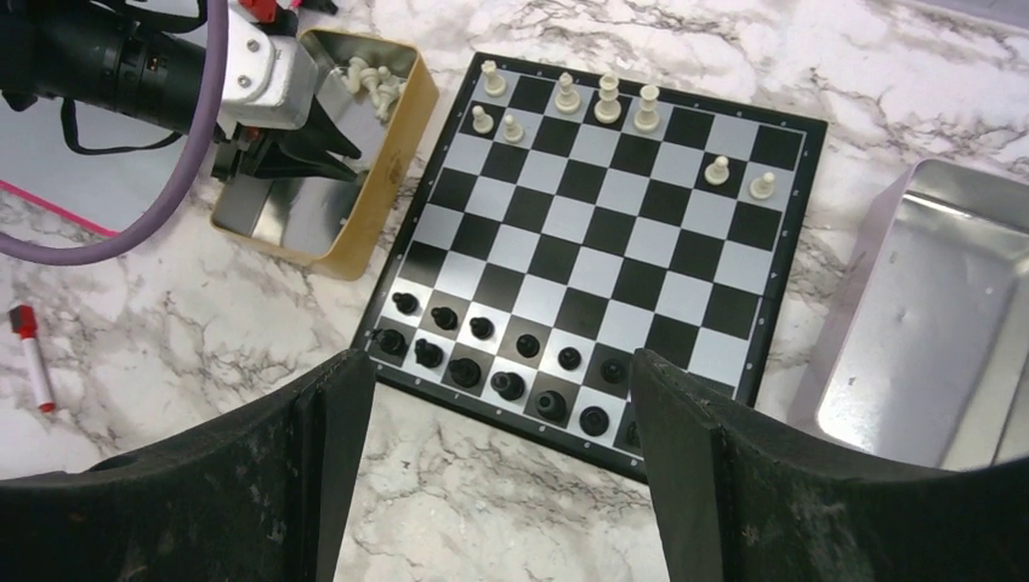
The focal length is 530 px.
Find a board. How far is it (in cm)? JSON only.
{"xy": [573, 239], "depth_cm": 38.7}
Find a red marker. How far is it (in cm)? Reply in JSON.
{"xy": [23, 318], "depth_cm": 46.5}
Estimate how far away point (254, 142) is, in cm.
33.5
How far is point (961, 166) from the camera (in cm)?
32.2
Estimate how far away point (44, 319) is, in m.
0.47
